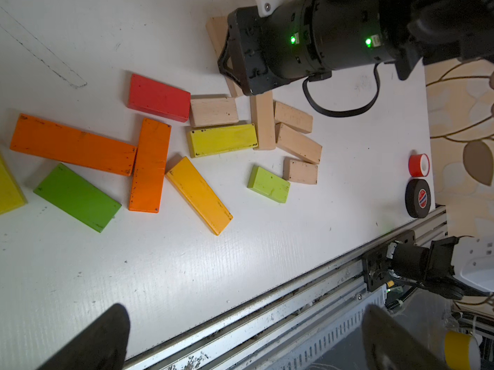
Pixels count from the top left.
Would the red block seen at <156, 98> make it through a 10 millimetres-wide passage? True or false? Answer: False.
Width of the yellow plank seen at <182, 176> please. Answer: 28 millimetres
I need the actual distance from the yellow plank seen at <182, 176> to the long orange block seen at <41, 138>, not the on-screen one. Answer: About 120 millimetres.
What's the depth to the red tape roll seen at <419, 161>? Answer: 538 millimetres or so.
